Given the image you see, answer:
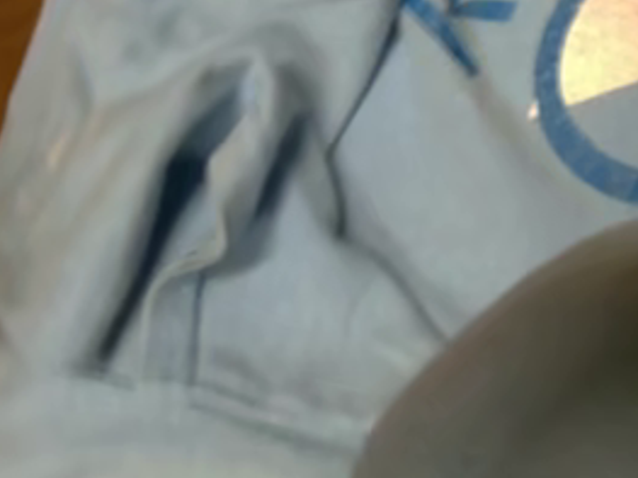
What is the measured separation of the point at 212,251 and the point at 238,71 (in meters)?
0.045

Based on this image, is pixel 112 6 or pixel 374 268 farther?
pixel 112 6

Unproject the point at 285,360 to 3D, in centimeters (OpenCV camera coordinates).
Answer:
(-0.8, 3.1, 19.9)

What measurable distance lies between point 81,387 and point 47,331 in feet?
0.058

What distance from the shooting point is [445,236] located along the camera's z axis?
7.65 inches

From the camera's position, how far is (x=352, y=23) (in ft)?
0.654

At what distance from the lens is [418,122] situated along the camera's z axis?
0.200 metres

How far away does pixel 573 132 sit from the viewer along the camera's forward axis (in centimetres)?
18.3

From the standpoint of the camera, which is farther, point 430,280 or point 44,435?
point 44,435

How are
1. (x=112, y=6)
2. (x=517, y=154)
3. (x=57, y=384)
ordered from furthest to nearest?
(x=112, y=6) → (x=57, y=384) → (x=517, y=154)

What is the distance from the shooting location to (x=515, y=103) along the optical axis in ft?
0.621

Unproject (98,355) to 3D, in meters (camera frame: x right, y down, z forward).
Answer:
(-0.056, 0.030, 0.203)

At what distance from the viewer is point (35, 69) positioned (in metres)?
0.289

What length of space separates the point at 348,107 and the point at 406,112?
0.016 metres

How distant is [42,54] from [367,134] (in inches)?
5.62

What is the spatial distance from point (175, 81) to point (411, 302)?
79 mm

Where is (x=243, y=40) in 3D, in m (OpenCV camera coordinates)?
(-0.020, -0.053, 0.212)

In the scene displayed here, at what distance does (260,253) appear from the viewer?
0.202 metres

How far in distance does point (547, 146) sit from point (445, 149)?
0.025 m

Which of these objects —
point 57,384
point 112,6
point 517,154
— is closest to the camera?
point 517,154

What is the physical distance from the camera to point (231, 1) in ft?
0.731

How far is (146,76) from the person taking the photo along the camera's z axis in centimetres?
24.7
